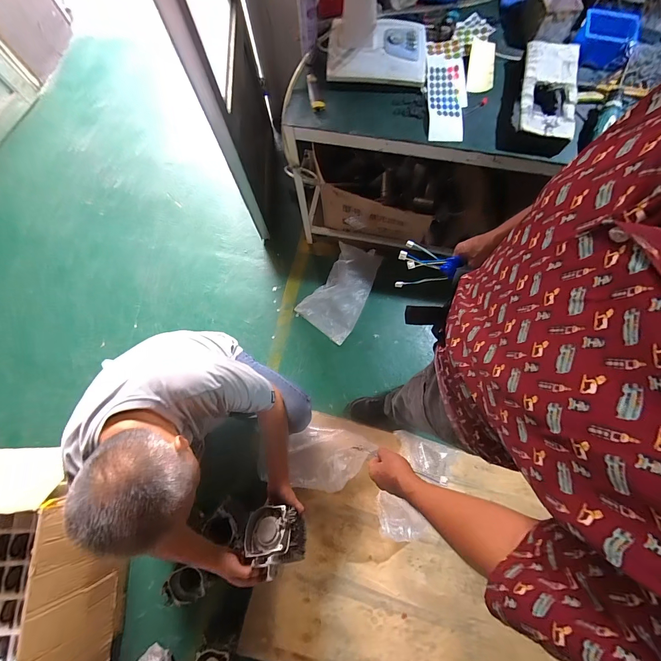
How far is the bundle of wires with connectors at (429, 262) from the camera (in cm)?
68.9
